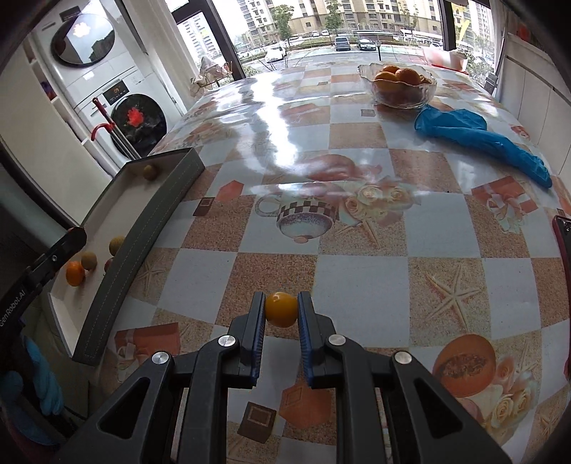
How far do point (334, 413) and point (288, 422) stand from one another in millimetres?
27

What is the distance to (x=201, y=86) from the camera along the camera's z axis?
3.864ft

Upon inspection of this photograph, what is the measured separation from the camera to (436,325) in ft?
0.341

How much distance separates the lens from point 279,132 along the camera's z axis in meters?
0.266

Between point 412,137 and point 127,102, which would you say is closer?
point 412,137

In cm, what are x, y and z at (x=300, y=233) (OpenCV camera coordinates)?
(1.6, -0.8, 17.1)

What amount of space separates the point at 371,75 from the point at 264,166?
0.826 feet

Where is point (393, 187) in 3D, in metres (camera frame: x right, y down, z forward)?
(0.099, -0.049, 0.168)

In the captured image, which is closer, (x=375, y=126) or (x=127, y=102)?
(x=375, y=126)

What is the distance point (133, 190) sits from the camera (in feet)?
1.026

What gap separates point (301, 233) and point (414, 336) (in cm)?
11.2

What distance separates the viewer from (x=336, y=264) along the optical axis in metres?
0.148

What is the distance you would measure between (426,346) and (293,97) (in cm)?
40.1

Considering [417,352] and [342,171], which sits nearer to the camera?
[417,352]

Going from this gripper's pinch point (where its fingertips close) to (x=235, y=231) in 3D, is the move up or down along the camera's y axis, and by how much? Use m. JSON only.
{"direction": "up", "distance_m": 0.048}

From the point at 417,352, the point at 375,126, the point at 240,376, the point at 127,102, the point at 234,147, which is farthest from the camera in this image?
the point at 127,102

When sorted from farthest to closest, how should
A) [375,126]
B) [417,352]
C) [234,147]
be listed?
1. [234,147]
2. [375,126]
3. [417,352]

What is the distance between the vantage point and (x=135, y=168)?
0.325 m

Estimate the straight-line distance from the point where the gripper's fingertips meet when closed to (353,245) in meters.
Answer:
0.067

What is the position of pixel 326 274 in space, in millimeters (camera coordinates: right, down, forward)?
(32, 21, 146)

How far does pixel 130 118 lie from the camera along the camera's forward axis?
98.0 centimetres

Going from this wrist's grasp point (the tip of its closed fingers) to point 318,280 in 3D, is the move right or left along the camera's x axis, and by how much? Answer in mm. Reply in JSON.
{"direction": "right", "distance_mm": 25}

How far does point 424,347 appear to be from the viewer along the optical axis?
0.100 meters

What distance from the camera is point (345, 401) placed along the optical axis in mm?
49

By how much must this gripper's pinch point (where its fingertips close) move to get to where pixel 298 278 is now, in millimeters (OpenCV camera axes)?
(12, -12, 22)

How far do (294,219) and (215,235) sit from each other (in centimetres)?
7.5

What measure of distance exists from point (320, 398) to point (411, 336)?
66 mm
